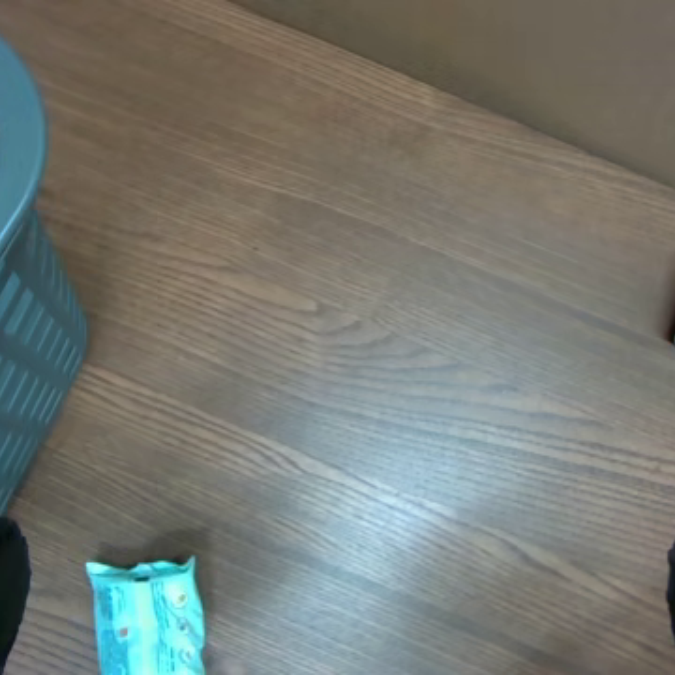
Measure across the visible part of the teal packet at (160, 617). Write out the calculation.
True span ~ 7.1 cm
Opposite edges: (96, 620), (201, 616)
Span in the image = sqrt((201 - 96)**2 + (620 - 616)**2) = 105 px
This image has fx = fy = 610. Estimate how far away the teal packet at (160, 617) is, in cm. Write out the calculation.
Distance = focal length * true span / span in the image = 610 * 7.1 / 105 = 41.2 cm
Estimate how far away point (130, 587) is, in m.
0.412
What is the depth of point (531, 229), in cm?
56.9
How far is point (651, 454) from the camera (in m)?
0.523
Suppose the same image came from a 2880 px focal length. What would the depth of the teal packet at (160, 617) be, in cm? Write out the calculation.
Distance = focal length * true span / span in the image = 2880 * 7.1 / 105 = 194.7 cm
